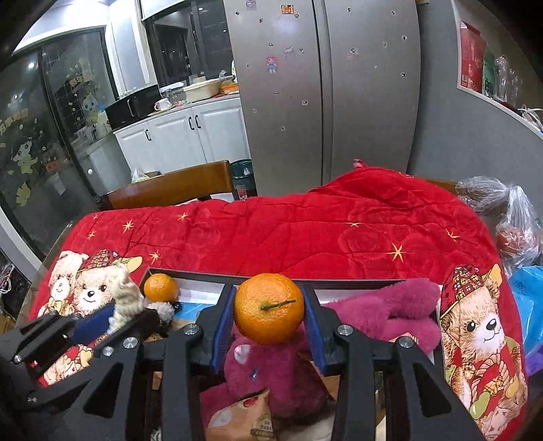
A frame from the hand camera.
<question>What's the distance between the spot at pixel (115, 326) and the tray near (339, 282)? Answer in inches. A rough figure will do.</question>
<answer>7 in</answer>
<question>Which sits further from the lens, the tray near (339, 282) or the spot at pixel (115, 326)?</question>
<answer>the tray near (339, 282)</answer>
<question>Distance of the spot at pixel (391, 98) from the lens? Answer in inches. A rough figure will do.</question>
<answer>27 in</answer>
